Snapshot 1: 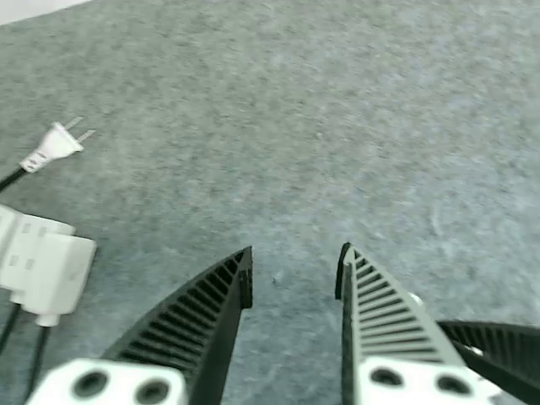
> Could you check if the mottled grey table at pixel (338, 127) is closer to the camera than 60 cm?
yes
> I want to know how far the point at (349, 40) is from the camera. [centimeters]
approx. 28.1 cm
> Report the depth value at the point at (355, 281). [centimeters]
approx. 11.1 cm
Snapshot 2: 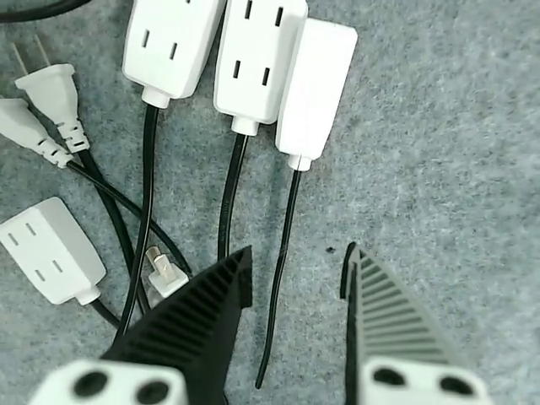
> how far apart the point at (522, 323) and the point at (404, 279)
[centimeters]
approx. 5.8 cm
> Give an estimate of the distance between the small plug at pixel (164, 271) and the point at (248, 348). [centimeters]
approx. 6.3 cm
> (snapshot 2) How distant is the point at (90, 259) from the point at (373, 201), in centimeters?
approx. 13.8 cm
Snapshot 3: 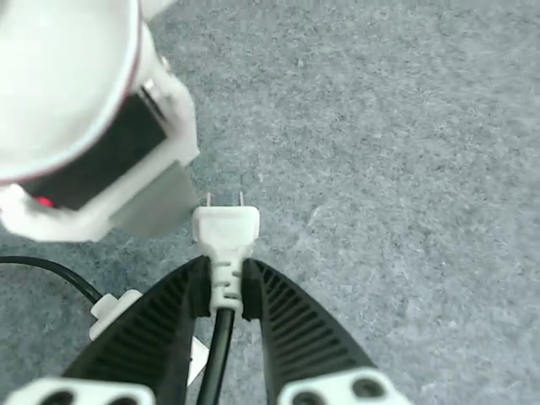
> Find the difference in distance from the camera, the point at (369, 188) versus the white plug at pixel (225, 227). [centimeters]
approx. 12.1 cm
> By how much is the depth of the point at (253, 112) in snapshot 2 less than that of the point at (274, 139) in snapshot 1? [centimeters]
11.8 cm
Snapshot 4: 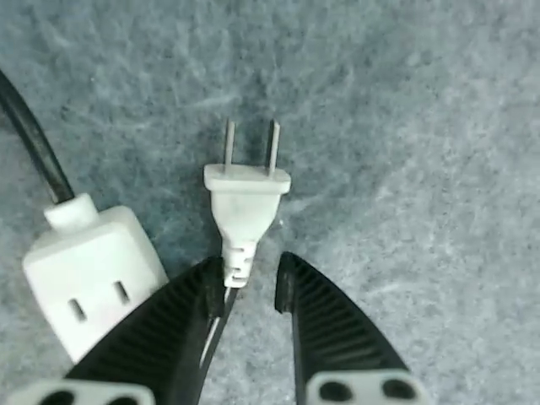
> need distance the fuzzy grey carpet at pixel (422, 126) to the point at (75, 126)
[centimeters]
approx. 12.4 cm
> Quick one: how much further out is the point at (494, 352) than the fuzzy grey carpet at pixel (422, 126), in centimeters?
approx. 4.3 cm
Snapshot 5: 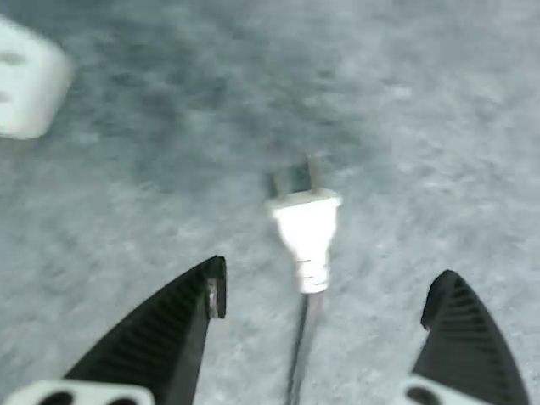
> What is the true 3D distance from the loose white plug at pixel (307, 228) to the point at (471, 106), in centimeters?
approx. 8.3 cm
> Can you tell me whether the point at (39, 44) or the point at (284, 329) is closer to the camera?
the point at (39, 44)
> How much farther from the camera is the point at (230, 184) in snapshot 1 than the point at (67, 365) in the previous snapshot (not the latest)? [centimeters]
11.7 cm
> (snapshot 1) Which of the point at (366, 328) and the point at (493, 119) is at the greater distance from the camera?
the point at (493, 119)
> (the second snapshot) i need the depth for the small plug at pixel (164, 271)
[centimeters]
approx. 17.6 cm
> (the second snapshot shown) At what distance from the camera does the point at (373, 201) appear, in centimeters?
approx. 17.1 cm
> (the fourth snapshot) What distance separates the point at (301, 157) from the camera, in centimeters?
approx. 14.1 cm
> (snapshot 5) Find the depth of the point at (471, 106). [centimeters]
approx. 15.6 cm
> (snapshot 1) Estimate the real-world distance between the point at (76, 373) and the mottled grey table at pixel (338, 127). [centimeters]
approx. 22.7 cm
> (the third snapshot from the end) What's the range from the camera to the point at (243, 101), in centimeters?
approx. 26.5 cm
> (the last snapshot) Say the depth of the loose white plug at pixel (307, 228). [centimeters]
approx. 14.6 cm
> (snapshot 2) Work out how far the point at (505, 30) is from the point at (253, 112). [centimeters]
approx. 10.1 cm
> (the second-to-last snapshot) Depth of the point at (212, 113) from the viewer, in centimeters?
approx. 13.1 cm
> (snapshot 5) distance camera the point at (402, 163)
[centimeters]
approx. 15.7 cm
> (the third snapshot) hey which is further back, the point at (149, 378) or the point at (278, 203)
the point at (278, 203)
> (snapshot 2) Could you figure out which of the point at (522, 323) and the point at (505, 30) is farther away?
the point at (522, 323)
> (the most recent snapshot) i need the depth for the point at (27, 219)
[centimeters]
approx. 14.6 cm
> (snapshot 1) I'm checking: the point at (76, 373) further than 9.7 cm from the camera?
no
